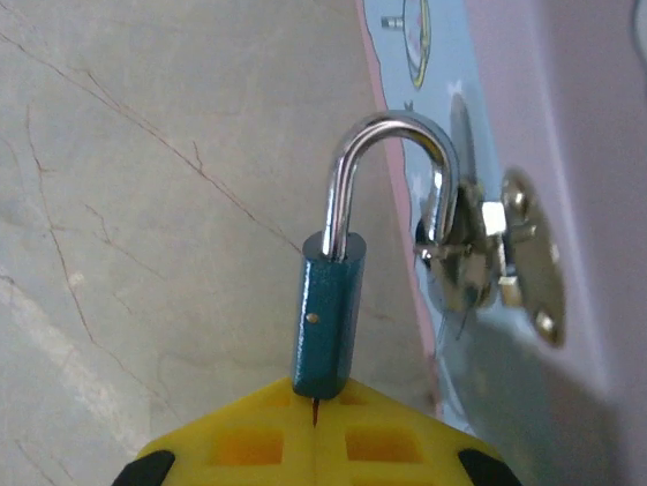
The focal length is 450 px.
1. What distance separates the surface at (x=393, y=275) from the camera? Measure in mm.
121 millimetres
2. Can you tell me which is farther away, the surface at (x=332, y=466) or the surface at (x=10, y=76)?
The surface at (x=10, y=76)
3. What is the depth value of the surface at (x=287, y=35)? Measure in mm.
115 millimetres
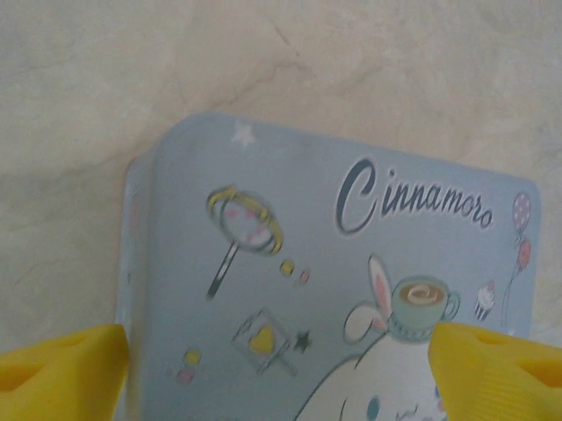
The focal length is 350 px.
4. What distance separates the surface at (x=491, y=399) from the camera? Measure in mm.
68 millimetres
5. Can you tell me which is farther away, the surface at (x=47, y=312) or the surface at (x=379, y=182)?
The surface at (x=47, y=312)
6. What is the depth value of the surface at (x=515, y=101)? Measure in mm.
287 millimetres
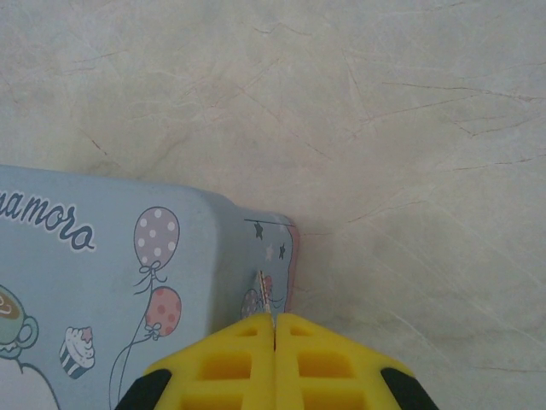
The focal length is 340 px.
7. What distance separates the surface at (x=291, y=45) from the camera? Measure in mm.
166 millimetres
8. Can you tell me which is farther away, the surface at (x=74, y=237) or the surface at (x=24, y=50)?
The surface at (x=24, y=50)
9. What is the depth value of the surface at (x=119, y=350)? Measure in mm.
92 millimetres
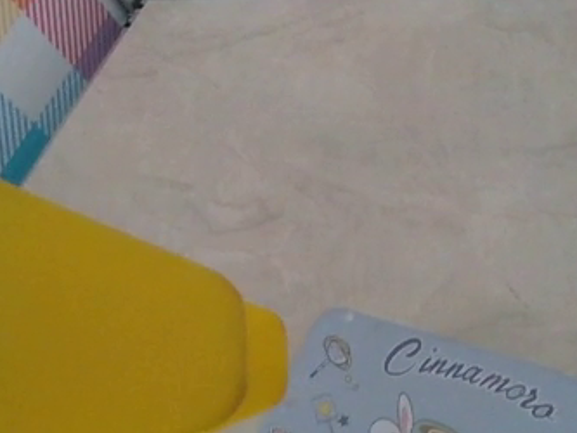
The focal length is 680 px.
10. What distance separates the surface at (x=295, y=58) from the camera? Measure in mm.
627 millimetres
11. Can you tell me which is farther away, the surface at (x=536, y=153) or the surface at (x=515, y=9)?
The surface at (x=515, y=9)
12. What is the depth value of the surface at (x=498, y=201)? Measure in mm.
455 millimetres
